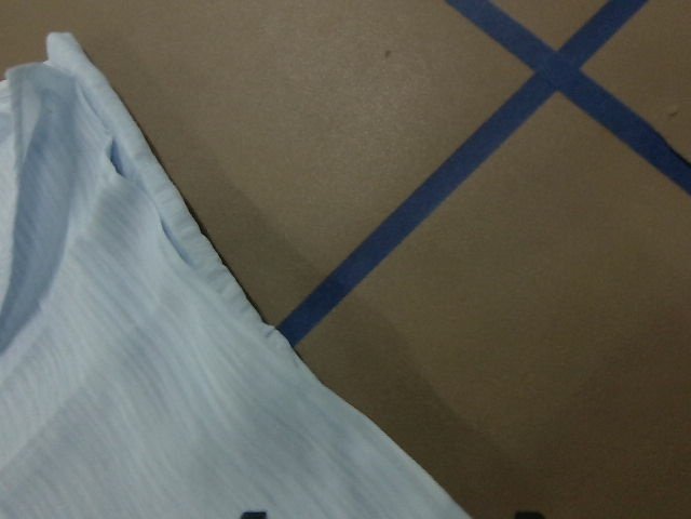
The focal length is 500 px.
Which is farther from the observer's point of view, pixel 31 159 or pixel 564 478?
pixel 31 159

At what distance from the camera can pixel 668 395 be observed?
0.495ft

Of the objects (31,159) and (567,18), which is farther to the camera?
(31,159)

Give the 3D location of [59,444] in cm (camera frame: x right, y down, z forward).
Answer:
(-11.3, 7.4, 19.6)

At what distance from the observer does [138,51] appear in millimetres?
222

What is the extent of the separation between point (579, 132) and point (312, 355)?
0.395 ft

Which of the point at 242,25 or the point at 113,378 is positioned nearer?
the point at 113,378

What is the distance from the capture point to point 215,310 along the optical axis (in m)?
0.172

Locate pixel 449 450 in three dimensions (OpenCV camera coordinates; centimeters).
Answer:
(3.4, 6.3, 16.3)

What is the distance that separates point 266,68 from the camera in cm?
20.5

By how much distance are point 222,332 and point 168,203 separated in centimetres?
5.5

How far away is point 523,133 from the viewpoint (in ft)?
0.573

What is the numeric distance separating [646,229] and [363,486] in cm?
12.2

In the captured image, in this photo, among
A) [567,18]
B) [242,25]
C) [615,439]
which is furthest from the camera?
[242,25]

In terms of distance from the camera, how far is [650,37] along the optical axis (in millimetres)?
169

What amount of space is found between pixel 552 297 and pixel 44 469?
0.202m

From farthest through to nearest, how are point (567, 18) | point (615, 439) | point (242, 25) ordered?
point (242, 25), point (567, 18), point (615, 439)

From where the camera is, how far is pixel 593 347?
6.23 inches

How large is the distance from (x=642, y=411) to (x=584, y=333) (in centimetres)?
2.8

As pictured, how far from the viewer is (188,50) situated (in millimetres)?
215

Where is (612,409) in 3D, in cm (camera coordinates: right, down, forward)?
(8.2, 4.7, 15.4)

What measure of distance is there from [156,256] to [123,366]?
0.144 feet

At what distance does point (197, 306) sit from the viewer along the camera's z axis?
0.176 m
